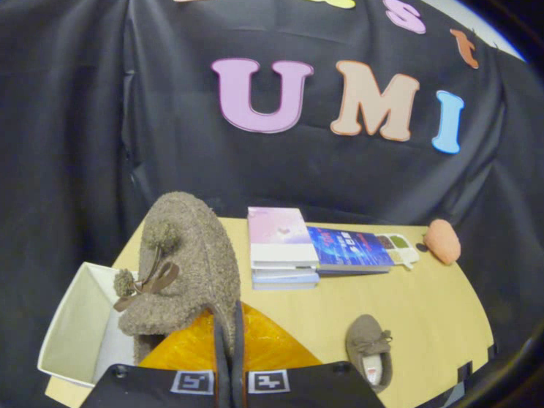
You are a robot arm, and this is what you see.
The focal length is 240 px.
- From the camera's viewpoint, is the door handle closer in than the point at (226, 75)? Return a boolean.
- This photo doesn't show any door handle.
- Where in the image can you see a white storage box?
- (77, 324)
